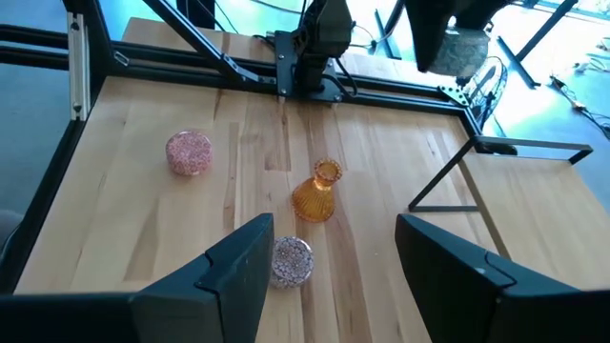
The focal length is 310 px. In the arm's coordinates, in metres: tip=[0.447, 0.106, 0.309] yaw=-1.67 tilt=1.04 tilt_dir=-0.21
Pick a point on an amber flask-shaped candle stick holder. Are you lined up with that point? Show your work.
Amber flask-shaped candle stick holder: at (312, 194)
Where the gripper would land if it went straight down: below the image
Gap right in the image: about 0.042 m
Gap up in the image: about 0.201 m
Image right, in the arm's axes = (cos(yaw), sin(yaw)) = (cos(-1.67), sin(-1.67)) = (-0.099, -0.995)
Image up, in the arm's axes = (-sin(yaw), cos(yaw)) = (0.995, -0.099)
Move = gap right * image right + gap up * image up = 0.042 * (-0.099, -0.995) + 0.201 * (0.995, -0.099) = (0.196, -0.062) m
New position = tip + move = (0.447, 0.106) + (0.196, -0.062) = (0.643, 0.044) m
Length of the move = sqrt(0.196^2 + (-0.062)^2) = 0.206 m
Lined up (within 0.02 m)? 0.206 >= 0.02, so no
